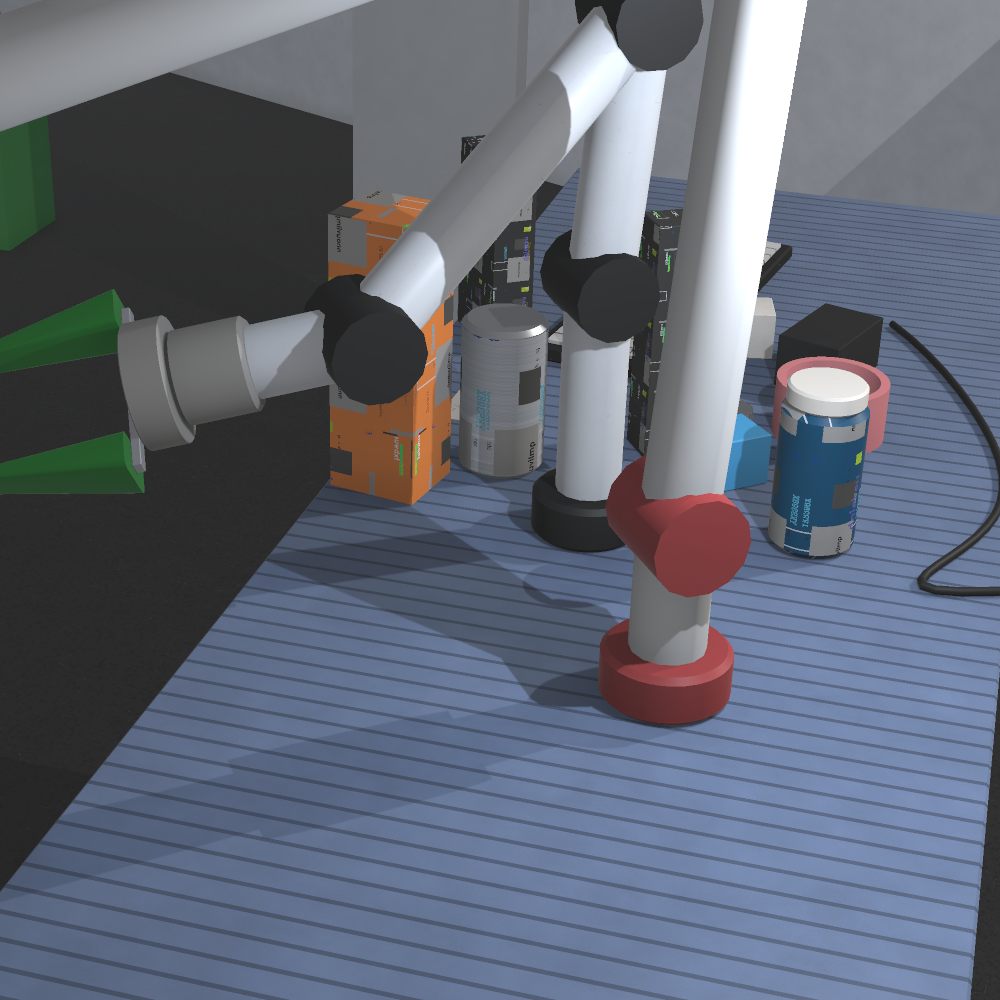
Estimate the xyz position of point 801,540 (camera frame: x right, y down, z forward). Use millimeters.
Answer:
(216, 29, 1397)

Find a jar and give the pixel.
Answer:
[819,462]

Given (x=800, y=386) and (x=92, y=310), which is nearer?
(x=92, y=310)

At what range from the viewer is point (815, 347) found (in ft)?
5.40

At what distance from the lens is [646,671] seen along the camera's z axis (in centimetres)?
120.2

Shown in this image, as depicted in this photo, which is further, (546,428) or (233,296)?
(233,296)

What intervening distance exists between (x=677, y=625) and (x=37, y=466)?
0.40 m

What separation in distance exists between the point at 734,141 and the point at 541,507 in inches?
16.12

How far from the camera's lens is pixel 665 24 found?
4.085ft

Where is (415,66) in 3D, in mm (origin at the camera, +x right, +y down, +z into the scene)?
(-157, -806, 3632)

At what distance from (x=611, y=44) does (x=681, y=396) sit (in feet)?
0.84

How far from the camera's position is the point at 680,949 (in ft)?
3.37

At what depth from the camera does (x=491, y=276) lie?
5.556 ft

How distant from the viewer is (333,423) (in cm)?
146.3

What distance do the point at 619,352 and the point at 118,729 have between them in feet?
5.39

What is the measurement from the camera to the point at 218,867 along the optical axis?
107.5cm

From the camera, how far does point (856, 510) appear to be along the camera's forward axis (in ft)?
4.61

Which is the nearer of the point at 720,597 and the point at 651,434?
the point at 651,434
